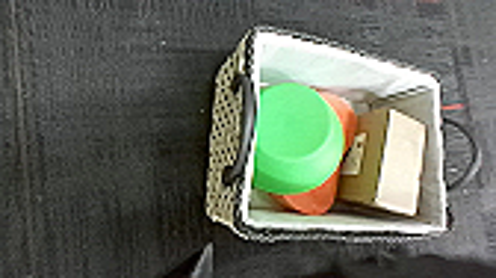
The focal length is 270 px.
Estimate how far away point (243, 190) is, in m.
0.33
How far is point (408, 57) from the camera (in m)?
0.72
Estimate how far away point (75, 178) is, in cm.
40.9
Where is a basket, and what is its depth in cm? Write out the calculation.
Location: (228, 140)
Opposite edges: (326, 39), (326, 238)
Apparent span = 238 - 39 = 199 px
True span ≈ 28.6 cm
Distance from the camera = focal length * true span / apparent span = 270 * 28.6 / 199 = 38.8 cm
